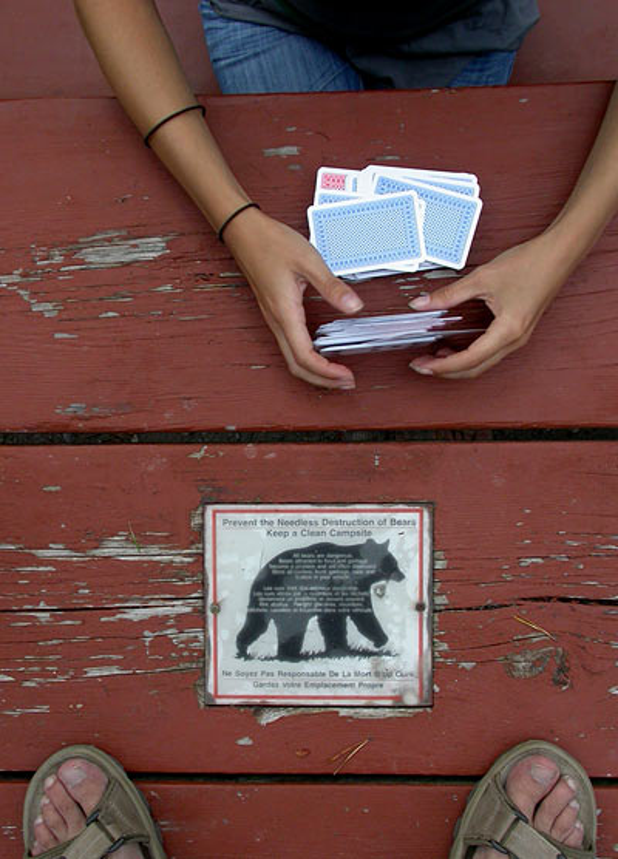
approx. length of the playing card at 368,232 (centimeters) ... 9
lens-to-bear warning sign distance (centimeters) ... 82
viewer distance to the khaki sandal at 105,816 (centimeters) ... 84
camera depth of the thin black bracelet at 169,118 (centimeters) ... 77
